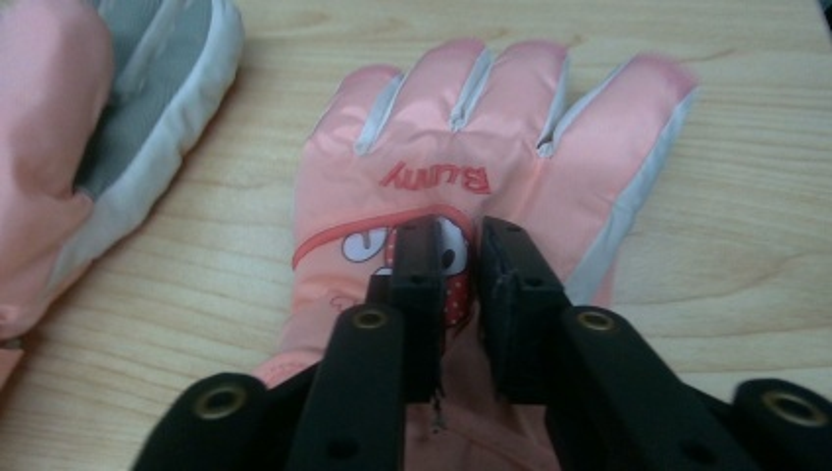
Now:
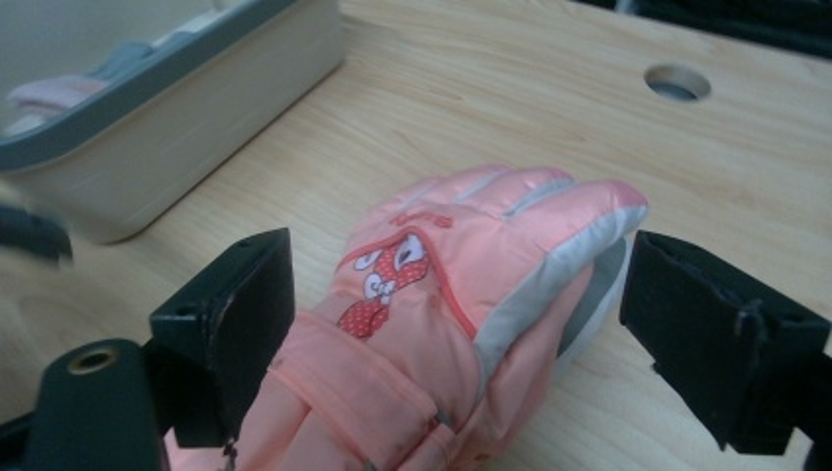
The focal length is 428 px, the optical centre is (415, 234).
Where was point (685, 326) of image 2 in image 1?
on the gripper
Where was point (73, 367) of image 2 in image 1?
on the gripper
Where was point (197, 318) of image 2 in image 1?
on the gripper
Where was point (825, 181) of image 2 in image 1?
out of view
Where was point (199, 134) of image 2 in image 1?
out of view
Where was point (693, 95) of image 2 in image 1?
out of view
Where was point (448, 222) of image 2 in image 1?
moved
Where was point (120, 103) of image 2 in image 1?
out of view
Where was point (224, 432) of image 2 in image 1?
on the gripper
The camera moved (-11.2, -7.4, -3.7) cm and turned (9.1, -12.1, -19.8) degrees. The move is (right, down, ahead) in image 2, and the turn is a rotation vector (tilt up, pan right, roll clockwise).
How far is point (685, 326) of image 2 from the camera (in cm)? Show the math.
Same point in image 1: it moves with the camera, so can't triangulate
Depth by eye ≈ 7.7 cm
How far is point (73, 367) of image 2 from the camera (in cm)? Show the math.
Same point in image 1: it moves with the camera, so can't triangulate
Depth by eye ≈ 5.8 cm
